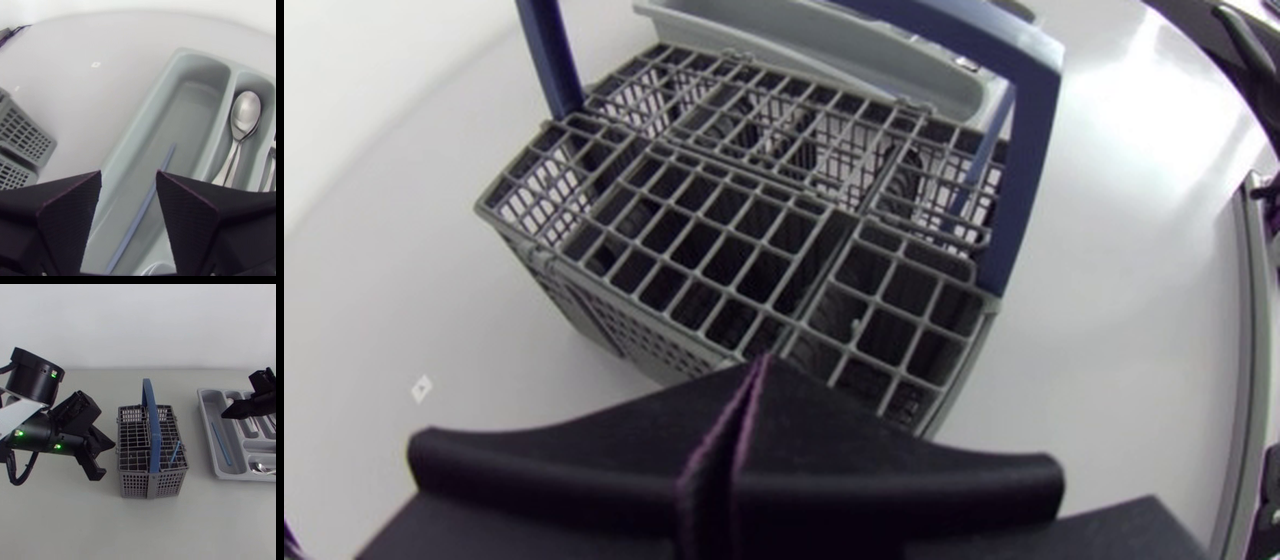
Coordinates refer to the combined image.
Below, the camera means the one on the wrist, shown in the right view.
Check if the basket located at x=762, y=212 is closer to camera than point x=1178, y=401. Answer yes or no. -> Yes.
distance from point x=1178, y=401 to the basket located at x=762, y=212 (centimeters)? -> 29.5cm.
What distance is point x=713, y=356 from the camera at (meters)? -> 0.166m.
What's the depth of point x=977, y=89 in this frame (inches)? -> 14.2in.
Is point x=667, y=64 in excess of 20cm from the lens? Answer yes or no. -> Yes.
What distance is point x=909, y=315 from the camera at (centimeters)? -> 15.3cm.
